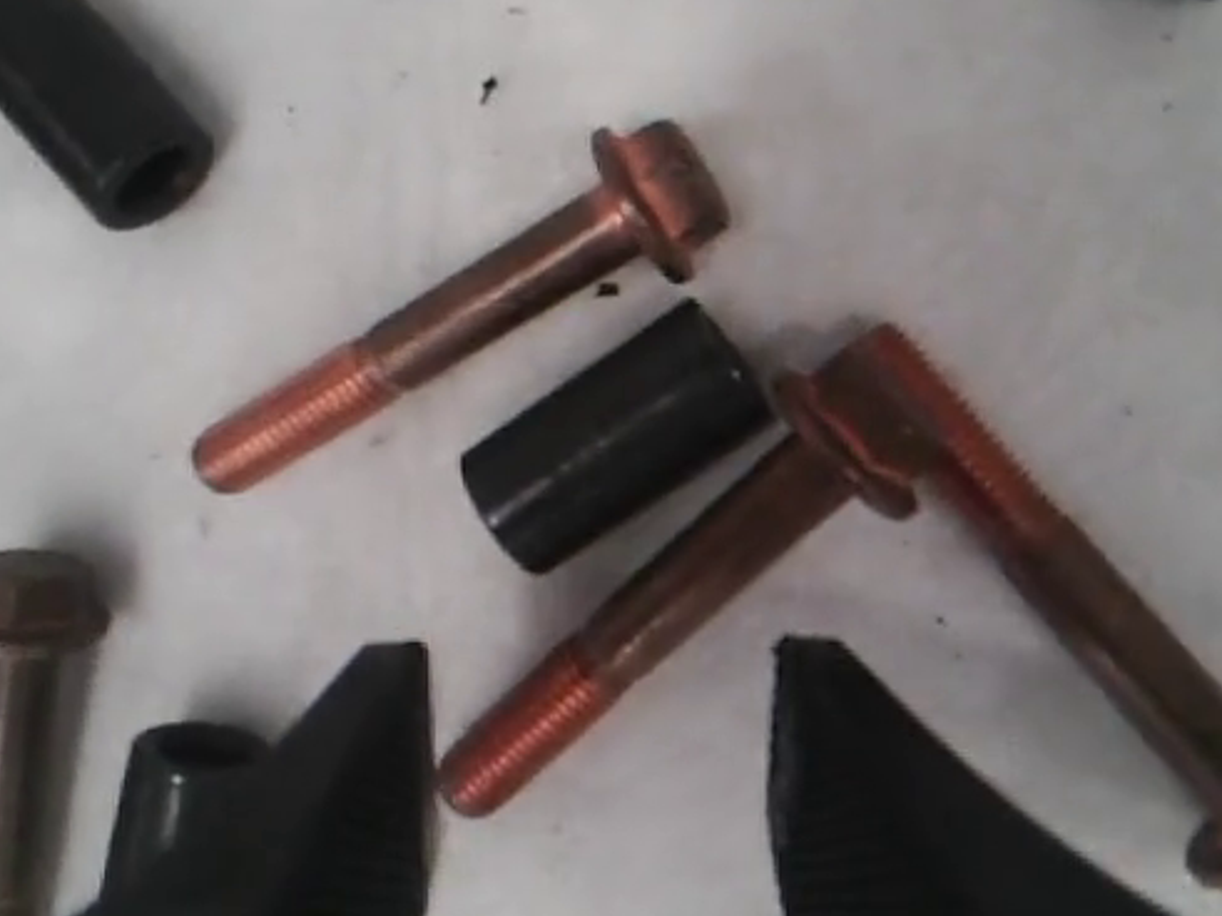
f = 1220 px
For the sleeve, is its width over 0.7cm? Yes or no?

Yes

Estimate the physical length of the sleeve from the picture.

Approx. 3.6cm

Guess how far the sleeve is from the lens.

Approx. 14.3cm

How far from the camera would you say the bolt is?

Approx. 14.3cm

